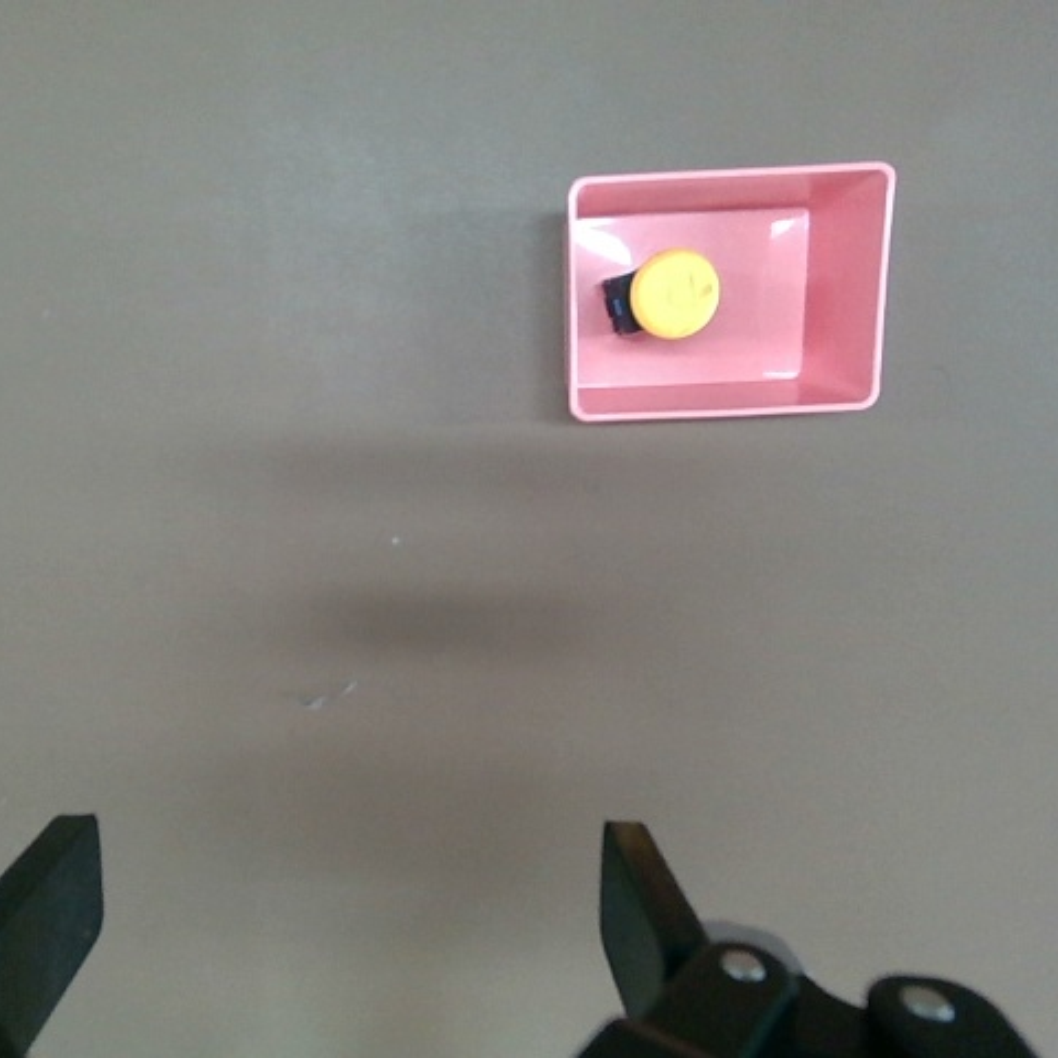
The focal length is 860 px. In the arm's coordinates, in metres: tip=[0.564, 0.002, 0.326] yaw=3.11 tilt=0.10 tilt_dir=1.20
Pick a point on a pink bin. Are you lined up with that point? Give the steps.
Pink bin: pixel (794, 236)
Where the gripper would land: (410, 516)
Gap right in the image ~ 0.203 m
Gap up in the image ~ 0.149 m
Image right, in the arm's axes = (cos(yaw), sin(yaw)) = (cos(3.11), sin(3.11)) = (-1.000, 0.032)
Image up, in the arm's axes = (-sin(yaw), cos(yaw)) = (-0.032, -1.000)
Move = gap right * image right + gap up * image up = 0.203 * (-1.000, 0.032) + 0.149 * (-0.032, -1.000) = (-0.208, -0.143) m
New position = tip + move = (0.564, 0.002) + (-0.208, -0.143) = (0.356, -0.141) m
Length of the move = sqrt((-0.208)**2 + (-0.143)**2) = 0.252 m
Lined up (within 0.02 m)? 0.252 >= 0.02, so no
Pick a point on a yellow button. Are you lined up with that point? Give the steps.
Yellow button: pixel (677, 285)
Where the gripper would land: (410, 516)
Gap right in the image ~ 0.122 m
Gap up in the image ~ 0.120 m
Image right, in the arm's axes = (cos(yaw), sin(yaw)) = (cos(3.11), sin(3.11)) = (-1.000, 0.032)
Image up, in the arm's axes = (-sin(yaw), cos(yaw)) = (-0.032, -1.000)
Move = gap right * image right + gap up * image up = 0.122 * (-1.000, 0.032) + 0.120 * (-0.032, -1.000) = (-0.126, -0.116) m
New position = tip + move = (0.564, 0.002) + (-0.126, -0.116) = (0.438, -0.114) m
Length of the move = sqrt((-0.126)**2 + (-0.116)**2) = 0.171 m
Lined up (within 0.02 m)? 0.171 >= 0.02, so no
